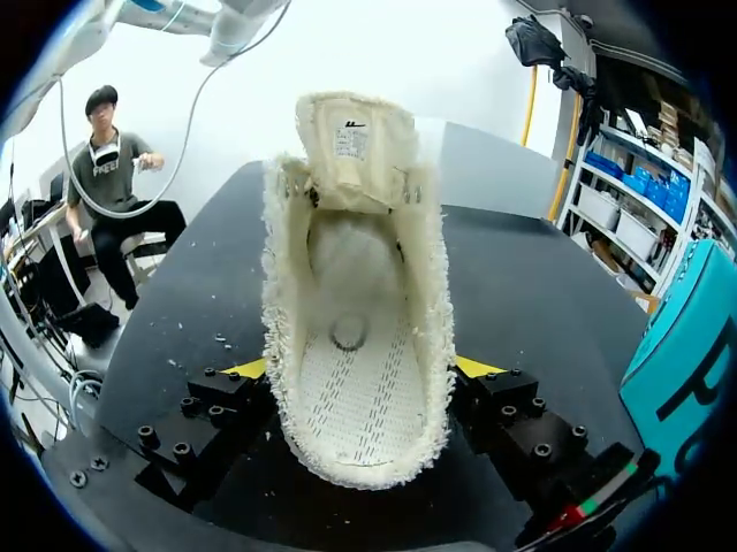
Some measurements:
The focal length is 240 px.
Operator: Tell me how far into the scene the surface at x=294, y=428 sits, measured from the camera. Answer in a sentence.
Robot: From the viewpoint of this photo, the surface at x=294, y=428 is 0.067m away.
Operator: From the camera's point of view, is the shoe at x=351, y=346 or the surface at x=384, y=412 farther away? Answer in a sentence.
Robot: Ranking the surface at x=384, y=412 and the shoe at x=351, y=346 by depth, the farther comes out as the shoe at x=351, y=346.
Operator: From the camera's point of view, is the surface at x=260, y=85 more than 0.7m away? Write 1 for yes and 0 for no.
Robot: 1
